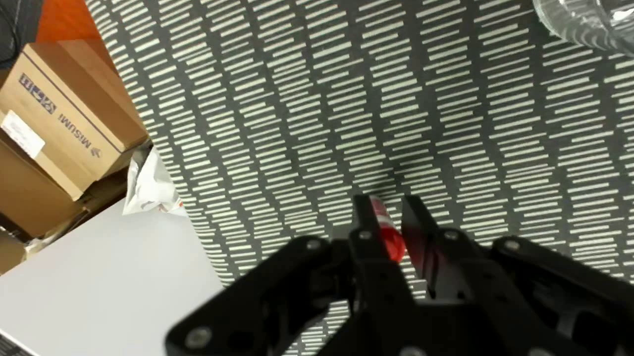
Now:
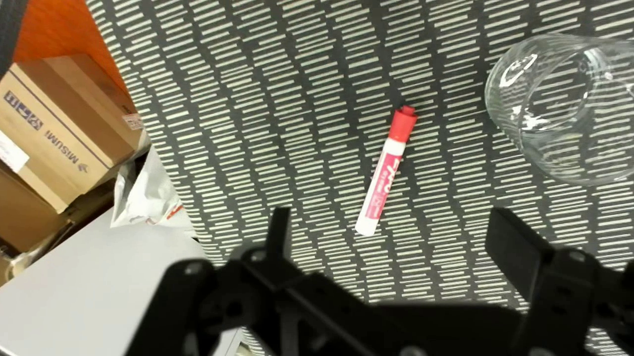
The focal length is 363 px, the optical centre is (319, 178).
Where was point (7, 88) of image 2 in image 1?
[21, 71]
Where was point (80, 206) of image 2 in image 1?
[96, 195]
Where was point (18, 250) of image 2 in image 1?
[30, 236]
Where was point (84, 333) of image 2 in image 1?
[90, 322]
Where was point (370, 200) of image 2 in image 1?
hidden
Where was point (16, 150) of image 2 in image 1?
[32, 135]
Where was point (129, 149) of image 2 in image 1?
[141, 133]
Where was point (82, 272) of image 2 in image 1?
[93, 259]
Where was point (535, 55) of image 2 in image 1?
out of view
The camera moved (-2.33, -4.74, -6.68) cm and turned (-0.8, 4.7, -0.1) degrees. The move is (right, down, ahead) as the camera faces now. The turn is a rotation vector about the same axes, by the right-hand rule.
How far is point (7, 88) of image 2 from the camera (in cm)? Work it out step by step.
Same point in image 1: (21, 71)
Lens distortion: small
With the camera's turn undone = (21, 71) rotated by (0.8, -4.7, 0.1) degrees = (-34, 56)
Shift in x = -34 − 7 = -41 px
Pixels from centre = -34 − 319 = -353 px
Depth = (focal length × move right − pixels from centre × move ahead) / shift = (363 × (-2.33) − (-353) × (-6.68)) / (-41) = (-845.79 − 2358.04) / (-41) = -3203.83 / (-41) = 78.1 cm
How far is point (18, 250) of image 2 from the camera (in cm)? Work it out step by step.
Same point in image 1: (30, 236)
Lens distortion: small
With the camera's turn undone = (30, 236) rotated by (0.8, -4.7, 0.1) degrees = (-22, 234)
Shift in x = -22 − 18 = -40 px
Pixels from centre = -22 − 319 = -341 px
Depth = (focal length × move right − pixels from centre × move ahead) / shift = (363 × (-2.33) − (-341) × (-6.68)) / (-40) = (-845.79 − 2277.88) / (-40) = -3123.67 / (-40) = 78.1 cm
